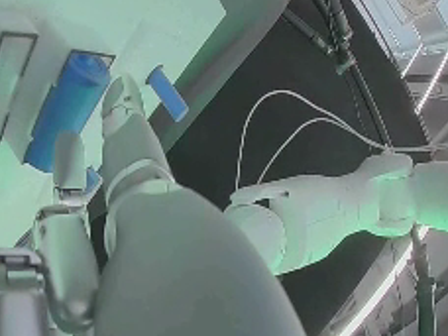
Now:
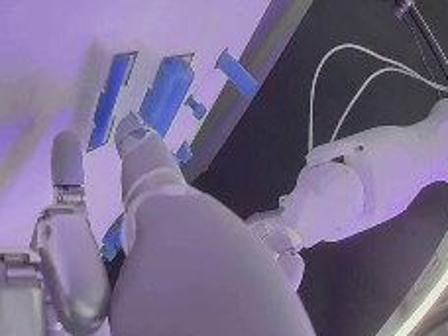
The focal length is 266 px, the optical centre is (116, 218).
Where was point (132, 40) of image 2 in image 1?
[35, 20]
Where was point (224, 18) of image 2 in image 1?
[160, 30]
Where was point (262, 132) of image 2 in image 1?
[190, 163]
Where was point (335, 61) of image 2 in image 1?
[270, 105]
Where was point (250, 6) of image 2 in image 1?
[191, 27]
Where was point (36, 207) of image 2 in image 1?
out of view
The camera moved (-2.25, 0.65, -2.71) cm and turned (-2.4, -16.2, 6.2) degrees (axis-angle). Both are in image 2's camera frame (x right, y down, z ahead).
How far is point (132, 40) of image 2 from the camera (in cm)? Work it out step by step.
Match in image 1: (35, 20)
Lens distortion: too large to triangulate
Depth: about 13.8 cm
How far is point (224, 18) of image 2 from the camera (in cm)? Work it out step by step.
Match in image 1: (160, 30)
Lens distortion: too large to triangulate
Depth: about 20.2 cm
